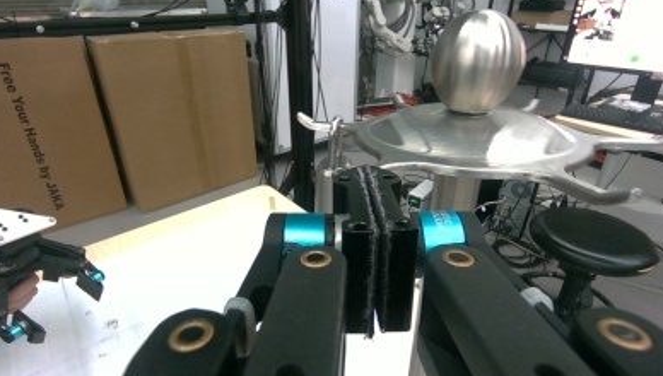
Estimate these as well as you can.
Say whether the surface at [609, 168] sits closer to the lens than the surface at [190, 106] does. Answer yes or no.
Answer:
Yes
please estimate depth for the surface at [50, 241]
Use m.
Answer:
0.47
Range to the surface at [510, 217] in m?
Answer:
1.79
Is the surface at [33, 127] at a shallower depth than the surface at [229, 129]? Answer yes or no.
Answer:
Yes
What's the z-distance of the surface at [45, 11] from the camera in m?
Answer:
2.27
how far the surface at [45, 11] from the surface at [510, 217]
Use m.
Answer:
2.97
